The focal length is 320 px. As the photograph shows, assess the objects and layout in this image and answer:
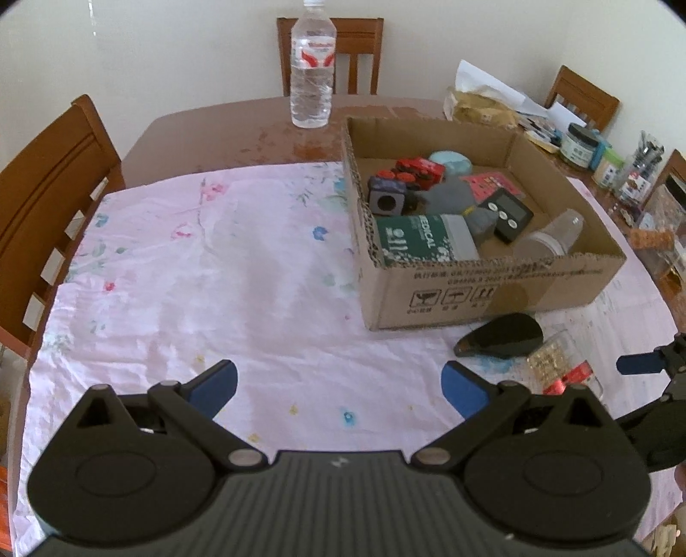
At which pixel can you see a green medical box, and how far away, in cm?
(420, 244), 22.3 cm

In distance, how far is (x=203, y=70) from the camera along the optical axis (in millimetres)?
915

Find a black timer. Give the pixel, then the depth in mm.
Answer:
(507,214), 295 mm

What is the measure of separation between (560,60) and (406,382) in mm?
1729

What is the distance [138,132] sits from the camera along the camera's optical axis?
1036mm

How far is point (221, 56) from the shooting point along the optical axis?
88.9 centimetres

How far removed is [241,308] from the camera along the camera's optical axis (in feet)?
0.80

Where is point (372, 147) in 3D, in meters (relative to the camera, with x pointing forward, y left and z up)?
(0.362, -0.040, 0.173)

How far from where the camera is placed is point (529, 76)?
1.05m

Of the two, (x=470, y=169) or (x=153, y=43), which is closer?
(x=470, y=169)

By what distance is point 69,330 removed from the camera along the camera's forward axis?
8.52 inches

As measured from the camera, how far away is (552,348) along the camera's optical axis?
0.640 feet

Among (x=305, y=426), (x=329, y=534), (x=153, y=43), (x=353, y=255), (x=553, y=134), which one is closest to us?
(x=329, y=534)

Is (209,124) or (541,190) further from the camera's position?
(209,124)

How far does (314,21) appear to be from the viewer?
324mm

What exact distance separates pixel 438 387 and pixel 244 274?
0.597 ft

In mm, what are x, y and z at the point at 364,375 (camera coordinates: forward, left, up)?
(219, -18, -62)

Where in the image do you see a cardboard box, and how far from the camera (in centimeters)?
[492, 295], 21.6 centimeters

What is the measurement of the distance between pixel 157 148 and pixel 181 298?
0.34 meters

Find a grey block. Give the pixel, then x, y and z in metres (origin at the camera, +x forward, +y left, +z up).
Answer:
[388,197], at (0.277, -0.044, 0.081)

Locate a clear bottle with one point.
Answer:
(553, 236)

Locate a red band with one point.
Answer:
[578, 372]

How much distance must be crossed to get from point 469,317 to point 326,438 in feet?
0.47
